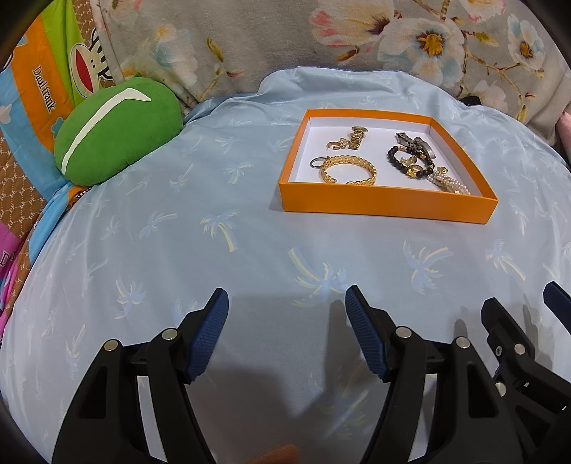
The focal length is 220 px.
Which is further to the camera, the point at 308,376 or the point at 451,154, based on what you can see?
the point at 451,154

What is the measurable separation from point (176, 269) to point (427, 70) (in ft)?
1.906

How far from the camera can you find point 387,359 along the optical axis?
63mm

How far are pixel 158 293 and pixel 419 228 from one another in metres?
0.221

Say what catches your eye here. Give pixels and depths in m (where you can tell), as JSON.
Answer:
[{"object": "pale blue palm-print sheet", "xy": [178, 232], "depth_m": 0.197}, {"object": "green cushion", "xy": [118, 129], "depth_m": 0.334}, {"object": "shallow orange box", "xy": [385, 203], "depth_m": 0.164}, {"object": "black bead bracelet", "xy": [410, 161]}, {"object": "gold watch", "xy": [357, 137], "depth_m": 0.259}, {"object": "gold chain bracelet", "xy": [348, 171]}]

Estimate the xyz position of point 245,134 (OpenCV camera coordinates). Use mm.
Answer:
(-65, -159, 329)

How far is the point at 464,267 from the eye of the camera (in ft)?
0.416

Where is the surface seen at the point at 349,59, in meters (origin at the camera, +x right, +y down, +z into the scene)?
(0.137, -0.369, 0.347)

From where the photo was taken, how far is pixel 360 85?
0.344 meters

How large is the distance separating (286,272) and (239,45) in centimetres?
48.2

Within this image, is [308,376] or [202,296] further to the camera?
[202,296]

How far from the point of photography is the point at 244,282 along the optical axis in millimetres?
150

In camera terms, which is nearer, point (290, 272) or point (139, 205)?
point (290, 272)

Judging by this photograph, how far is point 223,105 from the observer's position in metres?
0.433

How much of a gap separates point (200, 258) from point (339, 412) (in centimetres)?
15.0

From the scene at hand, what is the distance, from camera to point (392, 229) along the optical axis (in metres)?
0.164

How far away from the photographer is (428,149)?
0.218 metres

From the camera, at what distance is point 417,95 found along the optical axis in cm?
30.5
